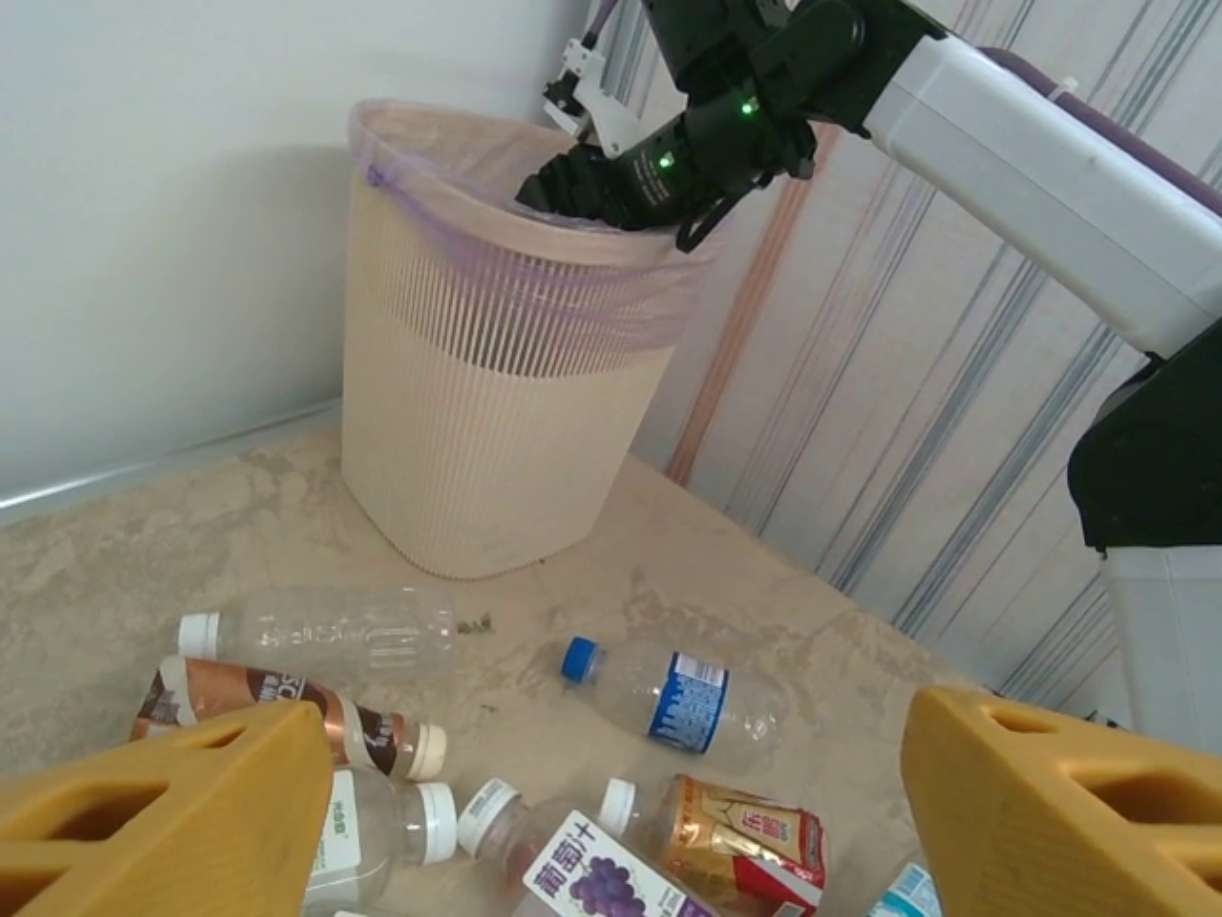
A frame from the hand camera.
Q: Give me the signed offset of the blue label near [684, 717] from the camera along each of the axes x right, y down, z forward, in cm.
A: (5.4, 17.6, 49.7)
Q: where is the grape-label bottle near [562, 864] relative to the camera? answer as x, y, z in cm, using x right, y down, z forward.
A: (-2.1, 21.6, 38.8)
